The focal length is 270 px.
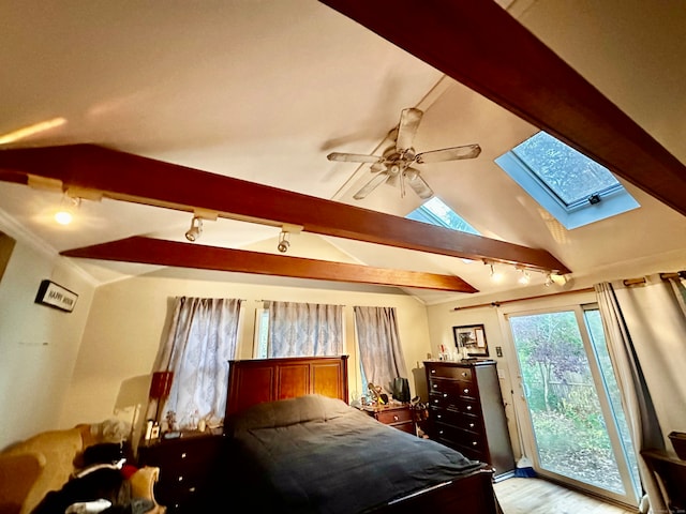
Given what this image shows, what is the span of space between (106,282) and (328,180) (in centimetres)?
287

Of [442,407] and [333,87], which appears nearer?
[333,87]

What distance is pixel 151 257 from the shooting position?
249 centimetres

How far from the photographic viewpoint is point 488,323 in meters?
4.01

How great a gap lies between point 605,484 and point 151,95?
4.84 metres

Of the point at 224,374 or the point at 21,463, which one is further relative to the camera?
the point at 224,374

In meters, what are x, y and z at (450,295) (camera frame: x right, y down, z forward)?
(1.85, 0.65, 4.62)

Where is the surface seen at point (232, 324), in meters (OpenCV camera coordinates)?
(-1.43, 0.88, 3.48)

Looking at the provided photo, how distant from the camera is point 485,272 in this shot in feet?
12.2

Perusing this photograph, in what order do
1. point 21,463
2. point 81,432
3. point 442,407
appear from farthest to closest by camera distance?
point 442,407, point 81,432, point 21,463

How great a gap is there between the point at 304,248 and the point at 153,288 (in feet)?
6.54

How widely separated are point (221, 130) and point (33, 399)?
2754 mm

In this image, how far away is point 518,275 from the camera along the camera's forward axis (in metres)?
3.50

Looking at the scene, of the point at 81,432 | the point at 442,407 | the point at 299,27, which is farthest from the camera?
the point at 442,407

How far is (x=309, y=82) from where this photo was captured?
1308 mm

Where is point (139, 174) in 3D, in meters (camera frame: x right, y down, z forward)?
(-1.06, -0.43, 1.40)

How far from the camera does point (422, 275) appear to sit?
3871mm

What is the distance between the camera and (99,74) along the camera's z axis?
0.95 m

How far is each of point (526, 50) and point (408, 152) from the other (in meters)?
0.93

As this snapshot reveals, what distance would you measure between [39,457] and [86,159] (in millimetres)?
2004

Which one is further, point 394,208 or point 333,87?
point 394,208

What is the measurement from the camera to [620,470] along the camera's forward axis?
8.67 ft

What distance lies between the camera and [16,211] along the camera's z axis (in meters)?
1.57
